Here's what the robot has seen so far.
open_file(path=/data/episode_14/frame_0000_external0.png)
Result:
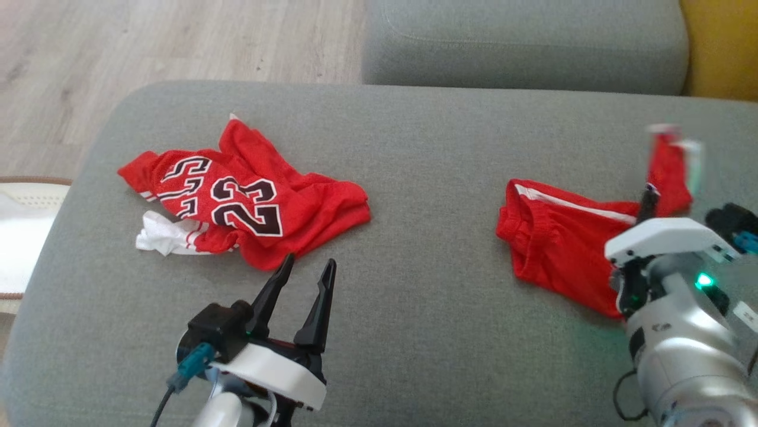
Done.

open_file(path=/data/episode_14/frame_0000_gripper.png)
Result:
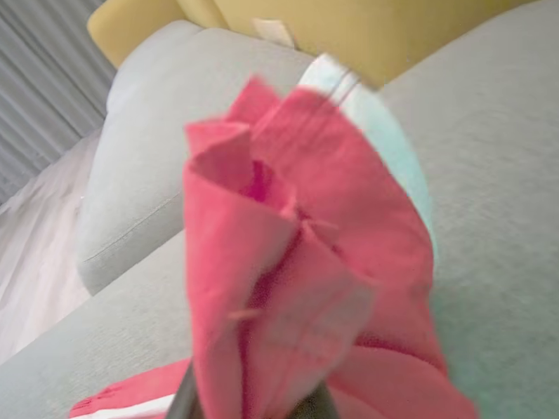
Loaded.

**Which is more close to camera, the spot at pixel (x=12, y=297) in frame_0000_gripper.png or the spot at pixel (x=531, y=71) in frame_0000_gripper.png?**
I'd say the spot at pixel (x=531, y=71) in frame_0000_gripper.png.

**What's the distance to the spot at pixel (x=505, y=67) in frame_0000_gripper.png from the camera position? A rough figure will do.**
Somewhere near 290 millimetres.

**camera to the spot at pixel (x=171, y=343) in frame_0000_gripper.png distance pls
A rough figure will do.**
It's about 224 millimetres away.

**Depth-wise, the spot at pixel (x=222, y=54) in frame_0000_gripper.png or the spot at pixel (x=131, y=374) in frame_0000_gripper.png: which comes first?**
Closer: the spot at pixel (x=131, y=374) in frame_0000_gripper.png

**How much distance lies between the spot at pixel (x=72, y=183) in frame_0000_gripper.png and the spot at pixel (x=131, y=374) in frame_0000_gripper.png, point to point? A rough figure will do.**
approx 2526 millimetres

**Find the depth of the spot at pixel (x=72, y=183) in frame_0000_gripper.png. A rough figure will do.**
Somewhere near 2339 millimetres.

